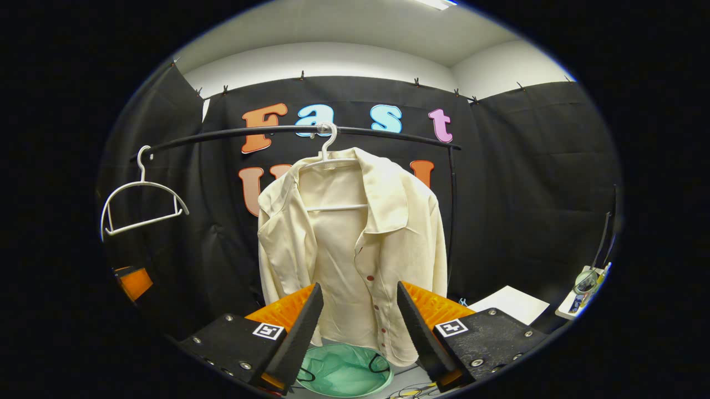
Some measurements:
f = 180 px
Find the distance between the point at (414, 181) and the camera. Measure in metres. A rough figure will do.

0.28

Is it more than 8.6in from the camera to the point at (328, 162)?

Yes.

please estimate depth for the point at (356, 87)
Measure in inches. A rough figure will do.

36

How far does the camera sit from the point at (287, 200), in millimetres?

354

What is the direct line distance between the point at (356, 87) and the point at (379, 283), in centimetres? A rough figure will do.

119

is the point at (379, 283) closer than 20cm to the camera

No.

